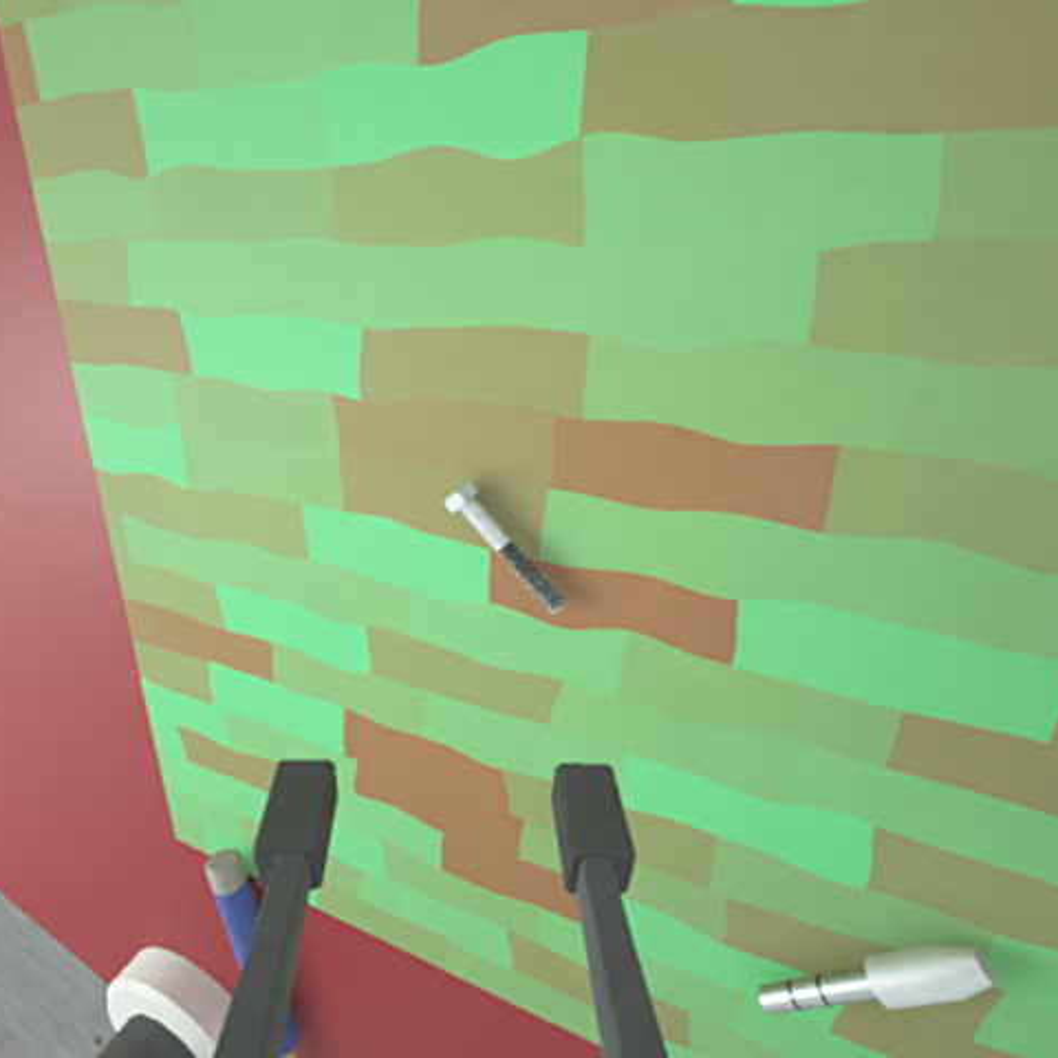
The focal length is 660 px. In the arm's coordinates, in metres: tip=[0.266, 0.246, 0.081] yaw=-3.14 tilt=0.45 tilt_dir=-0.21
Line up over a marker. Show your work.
Marker: pixel (241, 918)
Where the gripper would land: (551, 617)
Offset right in the picture ~ -0.112 m
Offset up in the picture ~ -0.164 m
Picture right, in the arm's axes = (cos(yaw), sin(yaw)) = (cos(-3.14), sin(-3.14)) = (-1.000, -0.002)
Picture up, in the arm's axes = (-sin(yaw), cos(yaw)) = (0.002, -1.000)
Move = offset right * picture right + offset up * picture up = -0.112 * (-1.000, -0.002) + (-0.164) * (0.002, -1.000) = (0.112, 0.164) m
Goal = tip + move = (0.266, 0.246) + (0.112, 0.164) = (0.378, 0.410) m
Length of the move = sqrt(0.112**2 + 0.164**2) = 0.199 m
Already lined up (within 0.02 m)? 0.199 >= 0.02, so no
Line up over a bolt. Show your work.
Bolt: pixel (503, 543)
Where the gripper would land: (551, 617)
Offset right in the picture ~ -0.012 m
Offset up in the picture ~ 0.020 m
Picture right, in the arm's axes = (cos(yaw), sin(yaw)) = (cos(-3.14), sin(-3.14)) = (-1.000, -0.002)
Picture up, in the arm's axes = (-sin(yaw), cos(yaw)) = (0.002, -1.000)
Move = offset right * picture right + offset up * picture up = -0.012 * (-1.000, -0.002) + 0.020 * (0.002, -1.000) = (0.012, -0.020) m
Goal = tip + move = (0.266, 0.246) + (0.012, -0.020) = (0.278, 0.226) m
Length of the move = sqrt(0.012**2 + (-0.020)**2) = 0.023 m
Already lined up (within 0.02 m)? 0.023 >= 0.02, so no
